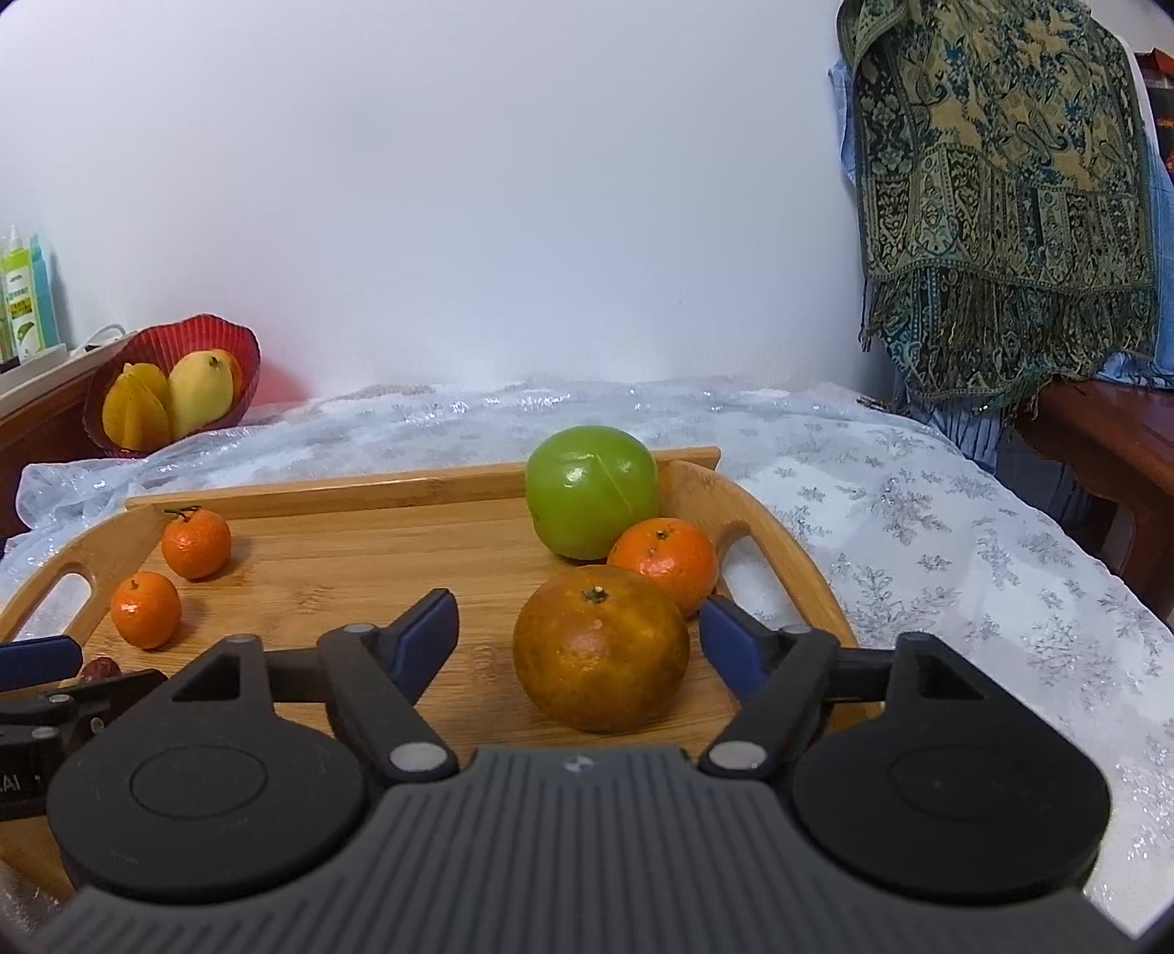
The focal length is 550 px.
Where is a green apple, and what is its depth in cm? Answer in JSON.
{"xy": [588, 478], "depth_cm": 21.6}
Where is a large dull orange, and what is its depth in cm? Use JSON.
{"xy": [601, 643], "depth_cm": 14.4}
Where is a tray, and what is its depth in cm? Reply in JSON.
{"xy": [323, 555], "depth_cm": 25.1}
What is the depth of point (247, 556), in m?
0.250
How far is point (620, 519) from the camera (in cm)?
21.7
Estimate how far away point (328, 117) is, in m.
0.481
